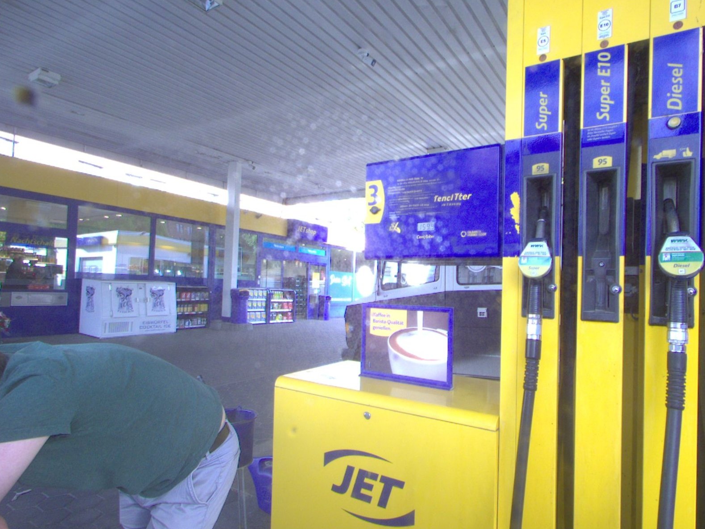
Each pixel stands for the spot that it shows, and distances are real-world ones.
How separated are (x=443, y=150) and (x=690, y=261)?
0.71m

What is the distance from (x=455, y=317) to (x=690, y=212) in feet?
15.0

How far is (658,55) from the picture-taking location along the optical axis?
3.36 feet

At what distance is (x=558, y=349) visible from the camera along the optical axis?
4.78m

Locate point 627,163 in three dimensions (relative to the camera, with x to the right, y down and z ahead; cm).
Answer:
(71, -25, 111)

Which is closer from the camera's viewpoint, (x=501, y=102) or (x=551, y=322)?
(x=501, y=102)

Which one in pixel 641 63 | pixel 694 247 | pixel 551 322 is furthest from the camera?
pixel 551 322

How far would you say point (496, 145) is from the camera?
124 centimetres

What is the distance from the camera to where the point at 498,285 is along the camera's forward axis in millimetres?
1372

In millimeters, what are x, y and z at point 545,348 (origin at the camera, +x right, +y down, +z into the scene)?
(2219, 907, 4859)

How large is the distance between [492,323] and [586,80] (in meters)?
4.40

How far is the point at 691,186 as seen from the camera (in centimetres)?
101

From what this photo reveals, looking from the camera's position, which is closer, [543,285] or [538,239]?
[543,285]

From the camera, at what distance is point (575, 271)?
1310mm

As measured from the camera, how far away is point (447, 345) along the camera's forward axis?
5.58m

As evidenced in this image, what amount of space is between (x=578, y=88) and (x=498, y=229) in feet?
1.46

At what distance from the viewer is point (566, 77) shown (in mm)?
1233

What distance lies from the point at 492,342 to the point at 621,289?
4.19 meters

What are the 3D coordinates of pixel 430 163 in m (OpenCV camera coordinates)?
(0.30, -0.35, 1.56)

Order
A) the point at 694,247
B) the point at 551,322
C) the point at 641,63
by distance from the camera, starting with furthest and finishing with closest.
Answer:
1. the point at 551,322
2. the point at 694,247
3. the point at 641,63

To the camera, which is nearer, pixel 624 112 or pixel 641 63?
pixel 641 63

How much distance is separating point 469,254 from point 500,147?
0.34 metres

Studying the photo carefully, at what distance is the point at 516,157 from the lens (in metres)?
1.18
